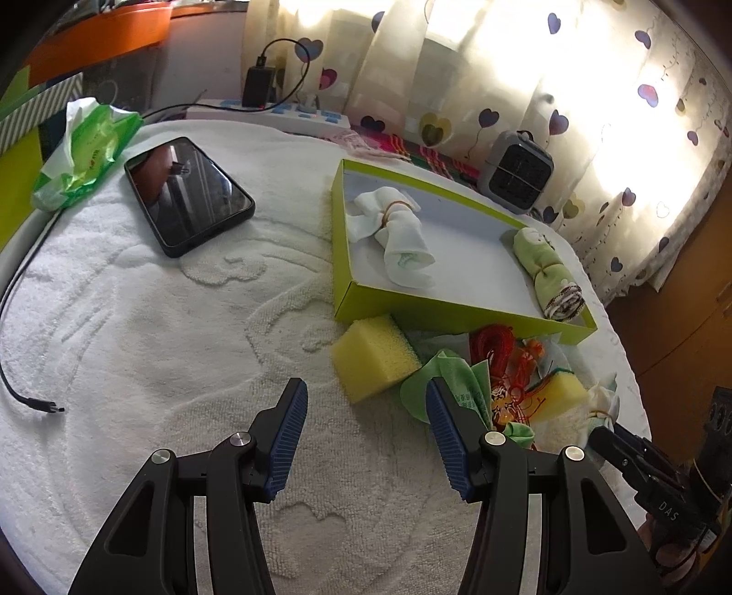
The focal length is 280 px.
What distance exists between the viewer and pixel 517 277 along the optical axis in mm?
272

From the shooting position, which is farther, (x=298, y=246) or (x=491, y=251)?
(x=491, y=251)

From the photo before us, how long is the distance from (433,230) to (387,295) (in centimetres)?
14.2

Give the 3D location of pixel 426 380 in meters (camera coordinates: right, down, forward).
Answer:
(0.032, 0.036, 0.142)

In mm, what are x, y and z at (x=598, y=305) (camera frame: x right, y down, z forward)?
(397, -10, 359)

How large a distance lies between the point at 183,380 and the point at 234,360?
30 mm

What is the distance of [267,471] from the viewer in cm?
6.7

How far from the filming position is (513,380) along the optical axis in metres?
0.18

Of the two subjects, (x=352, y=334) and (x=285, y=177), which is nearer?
(x=352, y=334)

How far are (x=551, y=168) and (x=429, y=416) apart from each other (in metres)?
0.47

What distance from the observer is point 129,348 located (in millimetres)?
113

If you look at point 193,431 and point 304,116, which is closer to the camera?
point 193,431

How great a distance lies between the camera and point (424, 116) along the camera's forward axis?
42.8 cm

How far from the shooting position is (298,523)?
0.324ft

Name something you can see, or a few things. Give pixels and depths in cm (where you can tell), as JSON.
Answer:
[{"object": "power strip", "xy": [275, 112], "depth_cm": 31.8}, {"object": "tissue pack", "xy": [83, 154]}, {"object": "cable", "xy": [38, 404]}, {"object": "bare towel", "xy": [160, 343], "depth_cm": 12.2}, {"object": "phone", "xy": [188, 195], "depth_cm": 17.3}]

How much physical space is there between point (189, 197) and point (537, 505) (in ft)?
1.11

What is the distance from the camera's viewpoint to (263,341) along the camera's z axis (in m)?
0.15

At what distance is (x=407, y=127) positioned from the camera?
1.468 feet
